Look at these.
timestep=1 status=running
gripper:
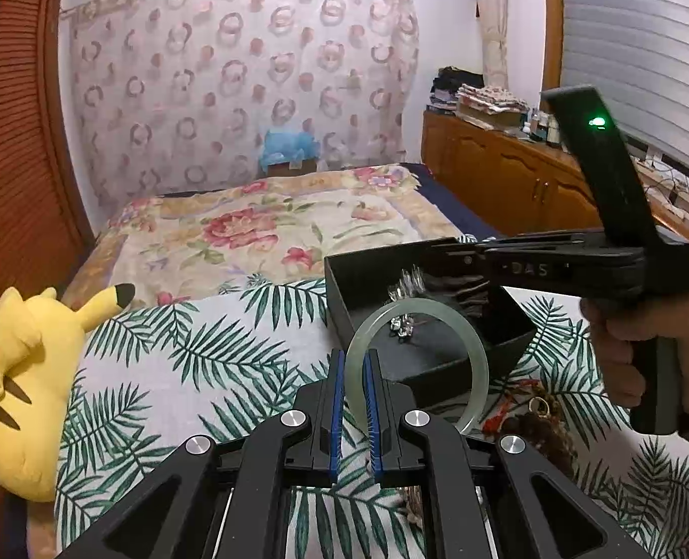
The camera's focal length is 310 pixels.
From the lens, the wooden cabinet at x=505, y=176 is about 140 cm away.
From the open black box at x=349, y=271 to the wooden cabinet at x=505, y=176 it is 151 cm.
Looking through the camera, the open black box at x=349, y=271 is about 26 cm away.
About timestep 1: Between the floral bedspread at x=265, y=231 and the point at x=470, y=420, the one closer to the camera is the point at x=470, y=420.
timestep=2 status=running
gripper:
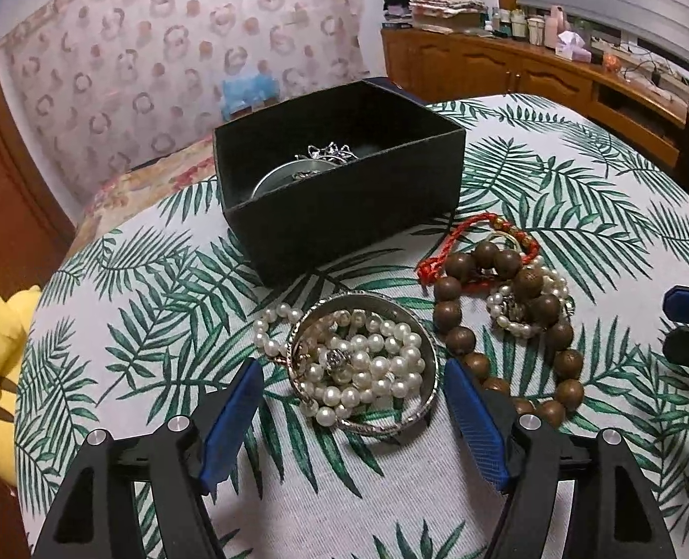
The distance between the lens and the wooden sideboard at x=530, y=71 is 89 cm.
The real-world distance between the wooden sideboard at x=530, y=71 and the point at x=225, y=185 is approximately 138 cm.
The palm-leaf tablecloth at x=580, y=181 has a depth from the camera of 19 cm.
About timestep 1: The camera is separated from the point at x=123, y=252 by 83 cm.
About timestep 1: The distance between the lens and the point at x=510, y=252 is 14 cm.
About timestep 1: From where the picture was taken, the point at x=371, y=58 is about 162 cm away.
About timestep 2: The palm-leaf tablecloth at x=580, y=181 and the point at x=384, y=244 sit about 18 cm from each other.
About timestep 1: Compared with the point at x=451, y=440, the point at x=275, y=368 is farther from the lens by 17 cm.
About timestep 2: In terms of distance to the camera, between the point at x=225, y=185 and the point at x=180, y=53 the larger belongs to the point at x=180, y=53.
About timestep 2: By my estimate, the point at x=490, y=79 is 112 cm from the camera.
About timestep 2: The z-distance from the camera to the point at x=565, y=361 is 10 cm.
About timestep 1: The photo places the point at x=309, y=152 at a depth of 183 cm.
